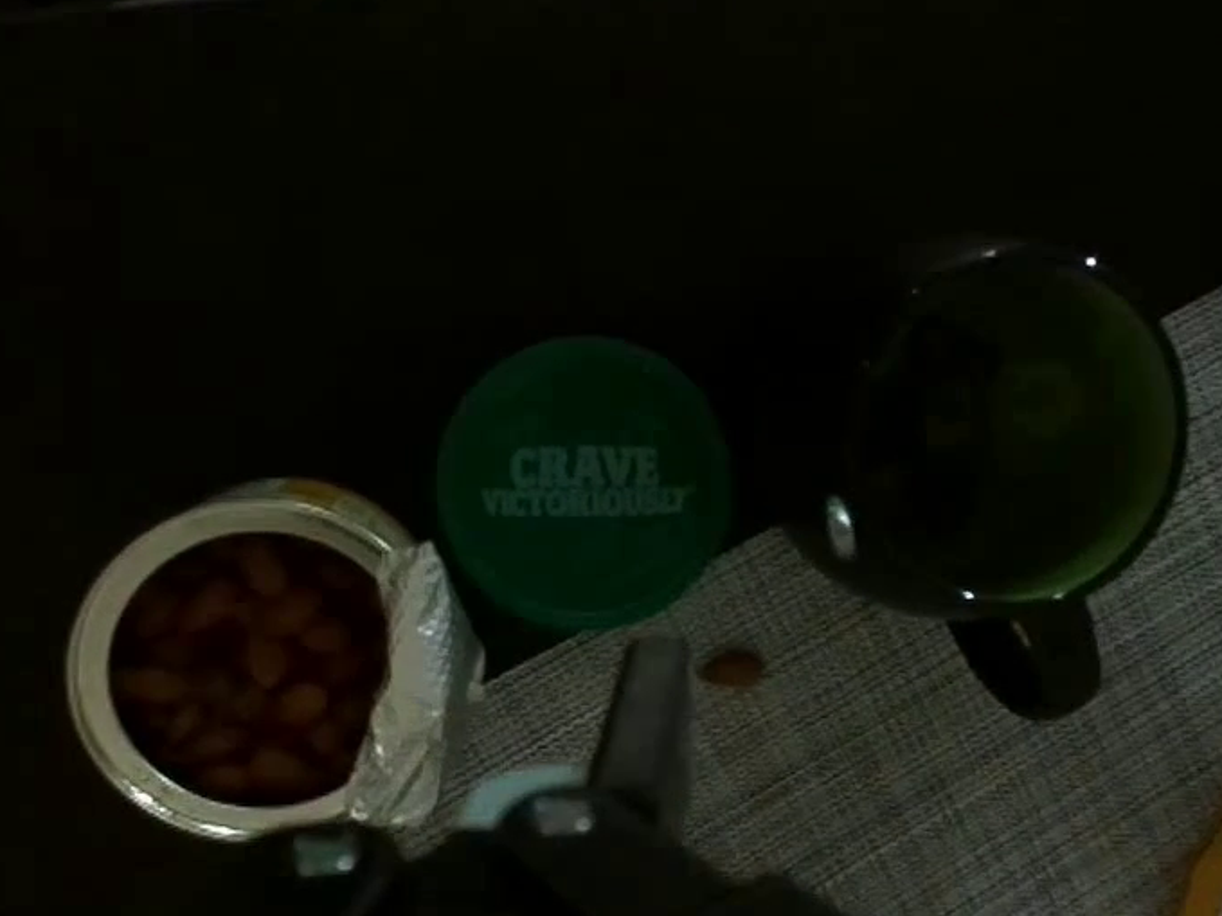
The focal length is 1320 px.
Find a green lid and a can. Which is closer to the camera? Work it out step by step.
Green lid: pixel (578, 449), depth ≈ 38.6 cm
Can: pixel (290, 506), depth ≈ 31.8 cm
Compare the depths: 31.8 < 38.6
Answer: can
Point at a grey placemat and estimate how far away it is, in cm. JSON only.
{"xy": [987, 830], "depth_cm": 44.1}
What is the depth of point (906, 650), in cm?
42.4
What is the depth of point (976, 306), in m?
0.307
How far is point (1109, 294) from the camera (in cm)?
31.1
